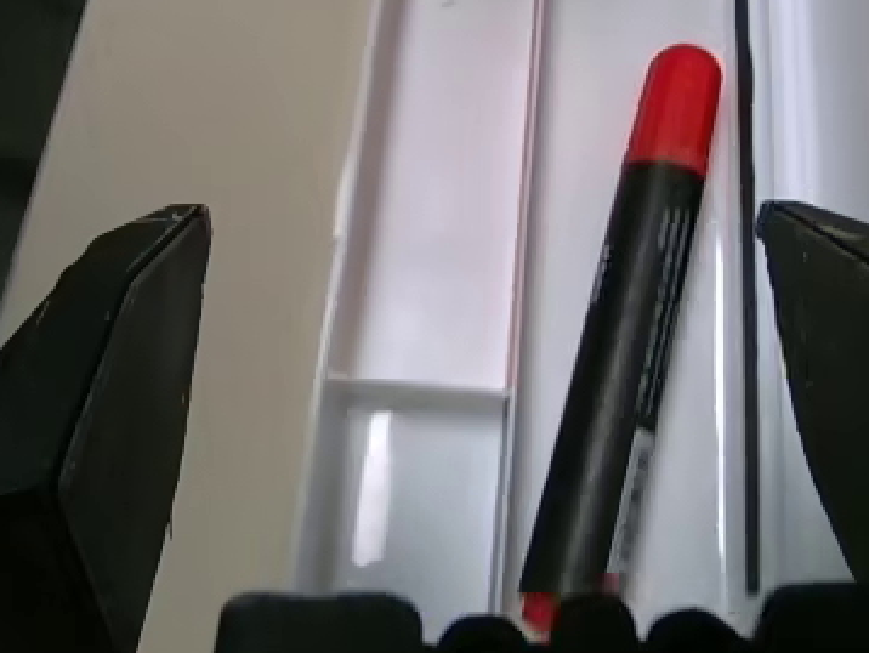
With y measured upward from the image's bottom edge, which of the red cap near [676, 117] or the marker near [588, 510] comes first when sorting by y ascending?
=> The marker
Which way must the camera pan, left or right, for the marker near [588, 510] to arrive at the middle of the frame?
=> Right
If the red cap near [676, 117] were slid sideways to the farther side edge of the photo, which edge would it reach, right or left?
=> Left
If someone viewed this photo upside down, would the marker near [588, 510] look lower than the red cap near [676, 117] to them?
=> No
